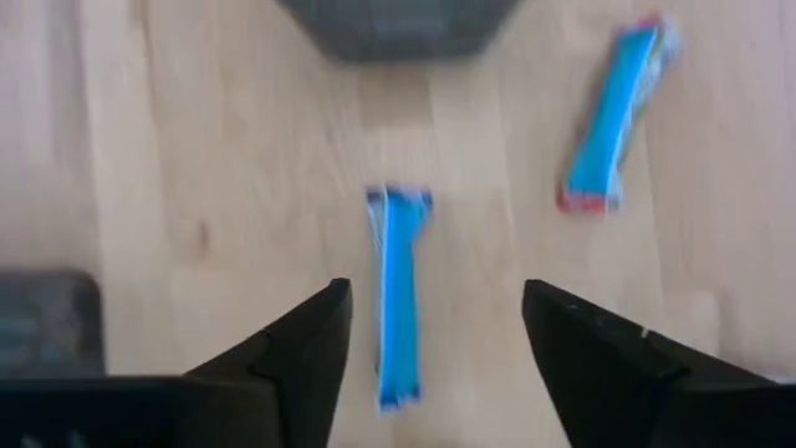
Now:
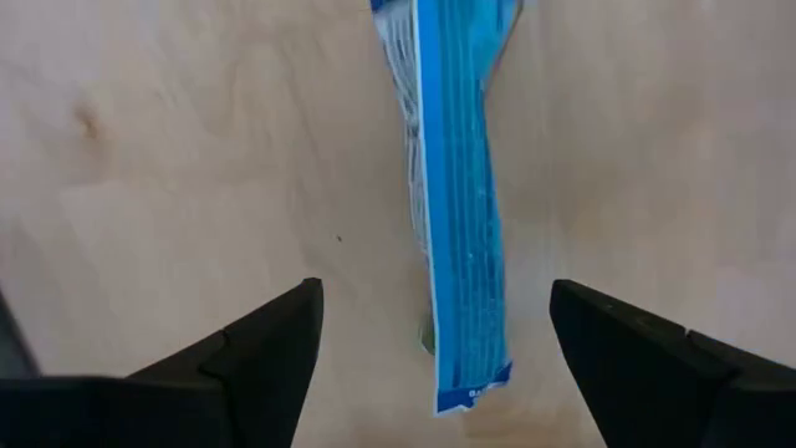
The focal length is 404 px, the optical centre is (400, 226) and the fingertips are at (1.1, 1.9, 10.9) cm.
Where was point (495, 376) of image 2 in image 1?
[412, 390]
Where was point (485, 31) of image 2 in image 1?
[414, 218]
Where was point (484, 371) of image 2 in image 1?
[406, 385]
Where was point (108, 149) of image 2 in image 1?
[211, 254]
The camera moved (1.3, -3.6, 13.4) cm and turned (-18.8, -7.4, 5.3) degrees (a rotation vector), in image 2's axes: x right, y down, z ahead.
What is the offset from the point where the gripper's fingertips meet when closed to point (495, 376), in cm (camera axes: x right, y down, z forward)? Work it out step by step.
In image 1: (412, 390)
Lens distortion: small
Without the rotation = (412, 390) rotated by (18.8, 7.4, -5.3) degrees = (471, 246)
Shift in y = 246 − 376 = -130 px
Pixels from centre = 246 − 226 = 20 px
Depth = (focal length × move down − pixels from centre × move ahead) ÷ shift = (404 × (-3.6) − 20 × 13.4) ÷ (-130) = (-1454.4 − 268) ÷ (-130) = -1722.4 ÷ (-130) = 13.2 cm
Right of the camera = (x − centre x) × depth ÷ focal length = (495 − 400) × 13.2 ÷ 404 = 3.1 cm
Down from the camera = (y − centre y) × depth ÷ focal length = (376 − 226) × 13.2 ÷ 404 = 4.9 cm
From the fingertips = (right, down, depth) − fingertips = (3.1, 4.9, 13.2) − (1.1, 1.9, 10.9) = (2.0, 3.0, 2.3) cm
Between the fingers? no
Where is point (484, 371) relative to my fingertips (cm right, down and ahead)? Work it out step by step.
In image 1: (406, 385)
Lens distortion: small
Without the rotation = (406, 385) rotated by (18.8, 7.4, -5.3) degrees = (465, 242)
Shift in y = 242 − 371 = -129 px
Pixels from centre = 242 − 226 = 16 px
Depth = (focal length × move down − pixels from centre × move ahead) ÷ shift = (404 × (-3.6) − 16 × 13.4) ÷ (-129) = (-1454.4 − 214.4) ÷ (-129) = -1668.8 ÷ (-129) = 12.9 cm
Right of the camera = (x − centre x) × depth ÷ focal length = (484 − 400) × 12.9 ÷ 404 = 2.7 cm
Down from the camera = (y − centre y) × depth ÷ focal length = (371 − 226) × 12.9 ÷ 404 = 4.6 cm
From the fingertips = (right, down, depth) − fingertips = (2.7, 4.6, 12.9) − (1.1, 1.9, 10.9) = (1.6, 2.7, 2.0) cm
Between the fingers? no
